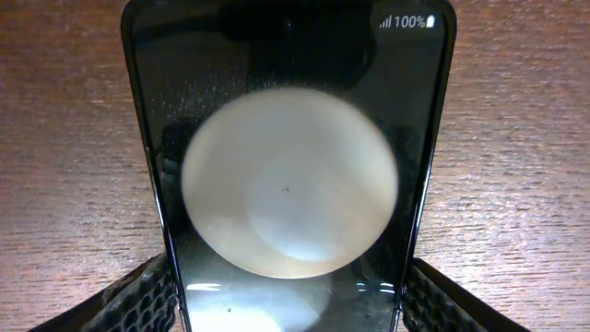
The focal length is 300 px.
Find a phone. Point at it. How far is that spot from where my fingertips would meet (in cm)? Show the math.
Where the fingertips would meet: at (292, 272), depth ~ 9.5 cm
Phone: at (361, 51), depth ~ 6.5 cm
Ahead = object depth - fingertip depth = 6.5 - 9.5 = -3.0 cm
Right of the fingertips ~ 1.5 cm
Down from the fingertips ~ -5.9 cm
Distance = sqrt(ahead**2 + right**2 + down**2) = sqrt((-3.0)**2 + 1.5**2 + (-5.9)**2) = 6.8 cm
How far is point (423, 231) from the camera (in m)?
0.09
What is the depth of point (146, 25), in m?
0.06
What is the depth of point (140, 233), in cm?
9.3
